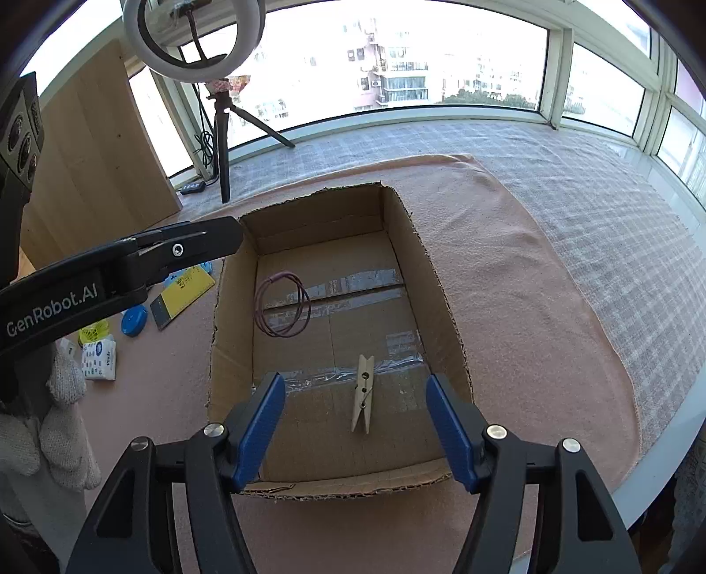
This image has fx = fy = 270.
- How do point (356, 137) and point (211, 381) compare, which is closer to the camera?
- point (211, 381)
- Is it point (335, 292) or point (240, 428) that's farther from the camera?
- point (335, 292)
- Depth-wise, which is further back, point (471, 201) or point (336, 428)?
- point (471, 201)
